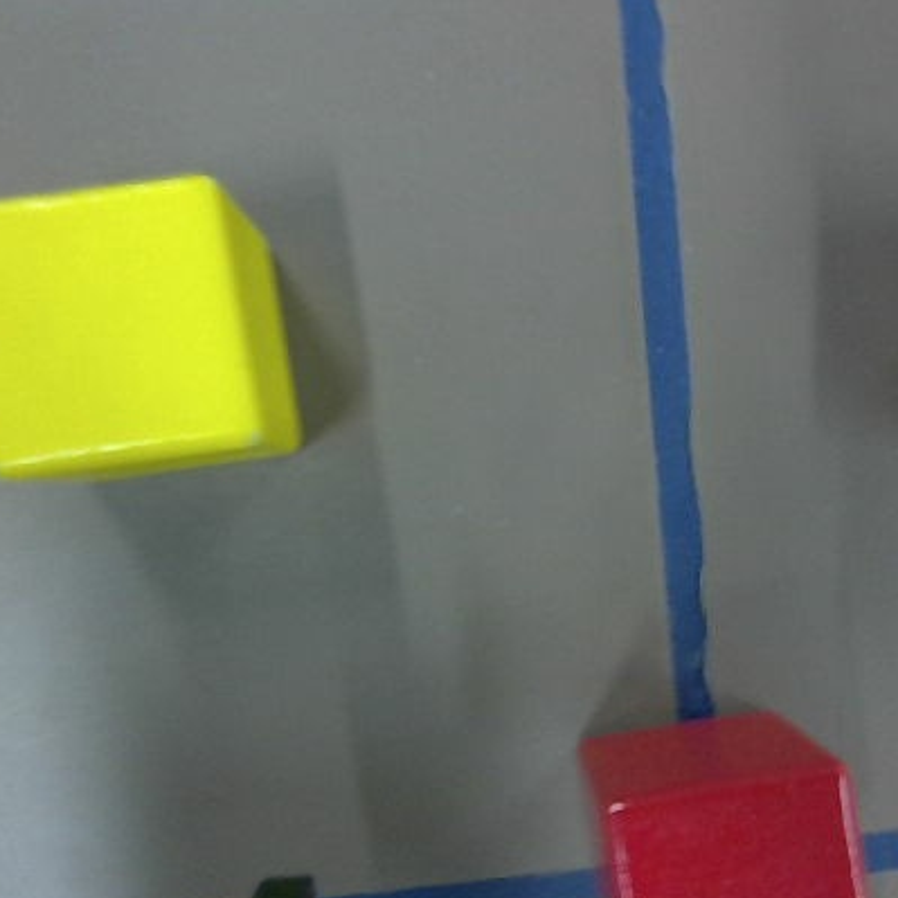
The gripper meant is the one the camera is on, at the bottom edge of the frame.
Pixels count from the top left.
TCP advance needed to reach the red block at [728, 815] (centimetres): 4
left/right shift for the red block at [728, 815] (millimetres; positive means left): -23
